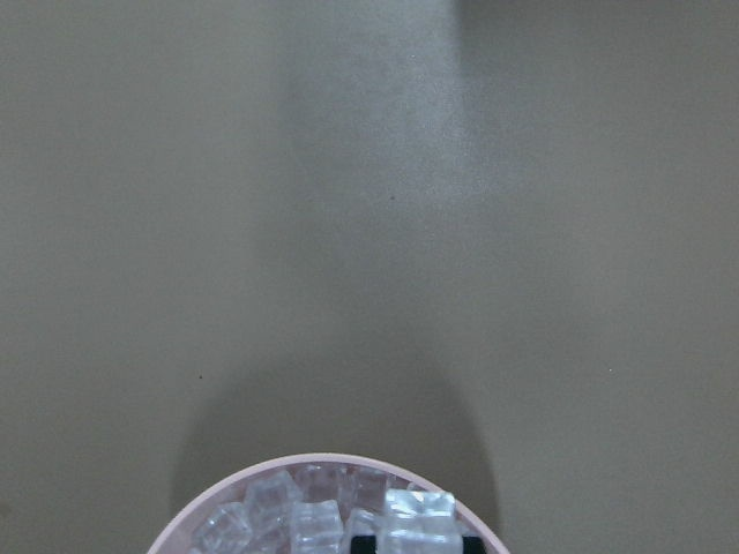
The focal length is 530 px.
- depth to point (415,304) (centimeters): 34.5
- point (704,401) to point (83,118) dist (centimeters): 45.8
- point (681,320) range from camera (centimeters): 32.5
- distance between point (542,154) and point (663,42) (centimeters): 10.9
